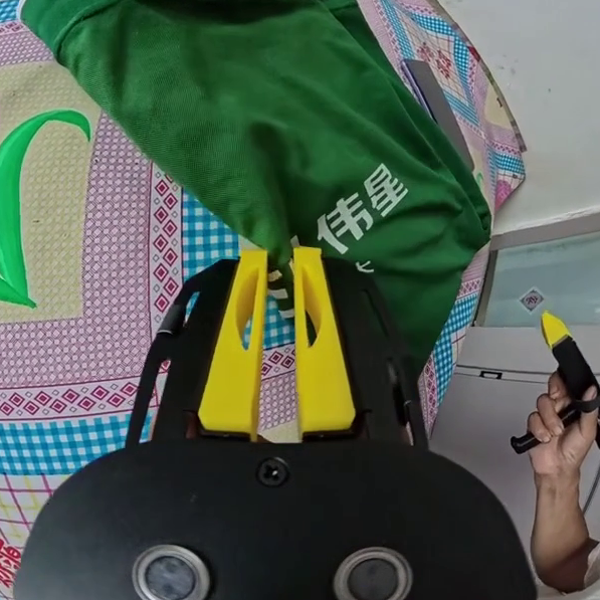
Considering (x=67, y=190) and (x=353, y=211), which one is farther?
(x=353, y=211)

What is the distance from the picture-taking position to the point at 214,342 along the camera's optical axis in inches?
3.25

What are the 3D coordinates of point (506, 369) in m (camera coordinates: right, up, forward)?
(1.219, -0.450, 1.428)

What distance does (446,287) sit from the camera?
28.1 cm

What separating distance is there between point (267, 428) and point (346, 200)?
17.2 centimetres

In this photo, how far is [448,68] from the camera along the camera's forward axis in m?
0.354

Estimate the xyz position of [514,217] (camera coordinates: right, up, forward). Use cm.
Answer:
(61.0, 20.7, 64.8)

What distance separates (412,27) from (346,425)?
56.8cm

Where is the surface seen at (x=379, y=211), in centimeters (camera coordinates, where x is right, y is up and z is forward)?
(6.6, 7.1, 22.1)

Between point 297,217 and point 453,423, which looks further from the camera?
point 453,423

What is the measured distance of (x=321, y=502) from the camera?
0.157 ft

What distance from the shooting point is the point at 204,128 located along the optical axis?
0.141m

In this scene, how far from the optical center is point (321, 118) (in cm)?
18.8

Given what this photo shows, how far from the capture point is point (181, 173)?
14.4 cm

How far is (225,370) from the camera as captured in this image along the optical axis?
0.251 feet

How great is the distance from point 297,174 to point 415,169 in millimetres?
123

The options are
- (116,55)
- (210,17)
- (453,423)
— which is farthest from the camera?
(453,423)

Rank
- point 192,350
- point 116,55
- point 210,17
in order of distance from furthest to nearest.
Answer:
point 210,17 → point 116,55 → point 192,350

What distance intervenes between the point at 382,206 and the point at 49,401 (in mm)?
266

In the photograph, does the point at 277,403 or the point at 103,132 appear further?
the point at 277,403

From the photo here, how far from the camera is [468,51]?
387 mm

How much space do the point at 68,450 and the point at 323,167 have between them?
24.5 cm

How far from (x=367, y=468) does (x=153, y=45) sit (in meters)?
0.231
